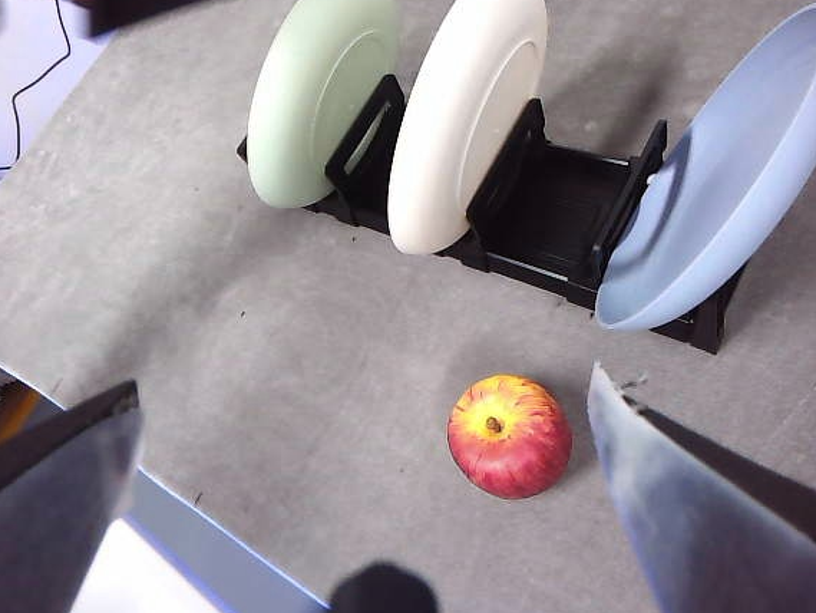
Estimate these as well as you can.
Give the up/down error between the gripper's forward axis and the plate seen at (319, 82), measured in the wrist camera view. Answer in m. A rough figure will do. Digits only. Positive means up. 0.03
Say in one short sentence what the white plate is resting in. The white plate is standing in a black rack.
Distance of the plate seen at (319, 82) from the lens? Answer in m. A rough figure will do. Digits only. 0.45
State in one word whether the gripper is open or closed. Open
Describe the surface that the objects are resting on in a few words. A gray tabletop
